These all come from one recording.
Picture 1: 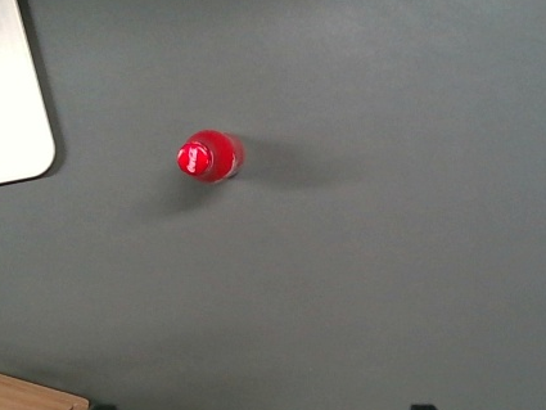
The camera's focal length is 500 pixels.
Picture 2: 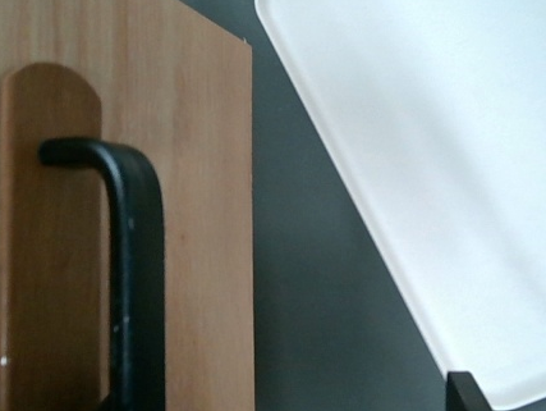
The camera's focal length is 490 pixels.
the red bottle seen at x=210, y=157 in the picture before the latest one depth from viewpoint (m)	0.445
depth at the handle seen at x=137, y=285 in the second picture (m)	0.123
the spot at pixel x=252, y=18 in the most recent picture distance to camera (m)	0.425
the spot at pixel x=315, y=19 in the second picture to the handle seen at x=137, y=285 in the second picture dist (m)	0.327
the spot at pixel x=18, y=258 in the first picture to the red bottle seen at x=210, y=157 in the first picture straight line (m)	0.335
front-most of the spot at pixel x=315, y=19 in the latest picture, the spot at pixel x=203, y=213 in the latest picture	spot at pixel x=203, y=213 in the latest picture
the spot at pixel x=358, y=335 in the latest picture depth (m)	0.372
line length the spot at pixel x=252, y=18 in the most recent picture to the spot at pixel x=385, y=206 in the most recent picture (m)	0.200
